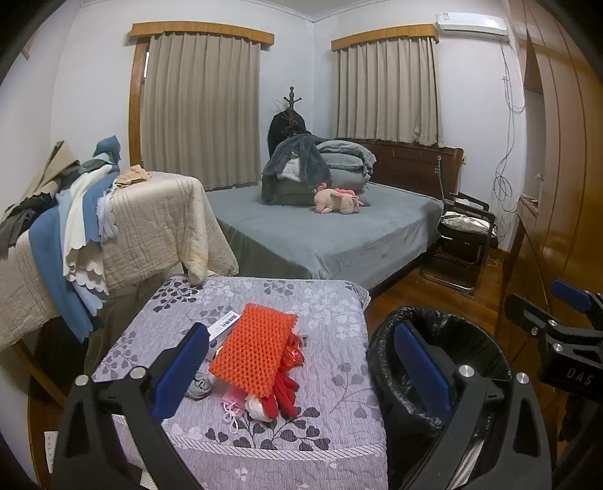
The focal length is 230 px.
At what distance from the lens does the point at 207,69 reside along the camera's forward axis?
180.6cm

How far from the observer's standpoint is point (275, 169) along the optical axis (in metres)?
1.542

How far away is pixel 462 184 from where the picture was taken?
6.284ft

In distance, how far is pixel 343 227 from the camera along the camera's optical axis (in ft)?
3.940

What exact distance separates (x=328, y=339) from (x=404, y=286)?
4.076ft

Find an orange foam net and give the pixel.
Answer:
[254, 349]

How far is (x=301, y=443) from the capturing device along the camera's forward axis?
10.24 inches

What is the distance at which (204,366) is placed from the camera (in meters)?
0.384

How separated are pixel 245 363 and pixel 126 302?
1476mm

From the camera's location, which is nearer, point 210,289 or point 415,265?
point 210,289

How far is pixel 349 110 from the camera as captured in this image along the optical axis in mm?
2542

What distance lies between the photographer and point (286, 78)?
2.532 meters

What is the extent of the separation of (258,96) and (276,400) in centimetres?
312.3

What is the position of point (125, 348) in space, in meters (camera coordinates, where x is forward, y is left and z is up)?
(0.386, 0.404, -0.209)

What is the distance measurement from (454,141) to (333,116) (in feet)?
5.522

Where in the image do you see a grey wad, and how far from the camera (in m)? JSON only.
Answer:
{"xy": [200, 386], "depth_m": 0.318}

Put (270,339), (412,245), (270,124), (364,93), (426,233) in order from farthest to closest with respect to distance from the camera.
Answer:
(270,124), (364,93), (426,233), (412,245), (270,339)

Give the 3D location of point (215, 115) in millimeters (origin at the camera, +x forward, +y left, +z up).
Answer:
(2164, 991, 1630)

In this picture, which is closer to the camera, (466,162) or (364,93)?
(466,162)
